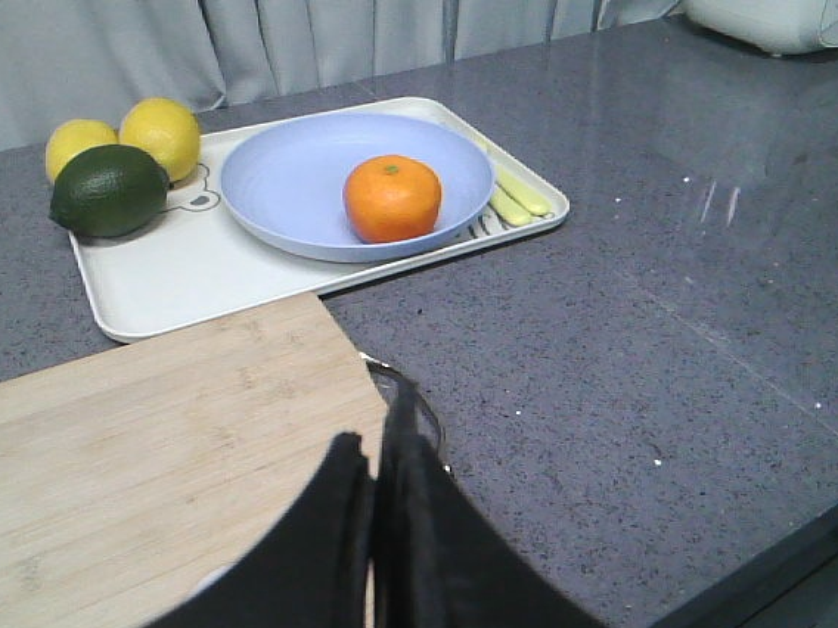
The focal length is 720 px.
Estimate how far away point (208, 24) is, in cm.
71.4
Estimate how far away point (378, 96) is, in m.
0.798
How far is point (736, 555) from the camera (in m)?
0.360
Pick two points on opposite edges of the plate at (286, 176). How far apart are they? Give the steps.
Real size ≈ 21.9 cm
Opposite edges: (222, 187), (493, 187)
Size in the image = 493 − 222 = 271 px
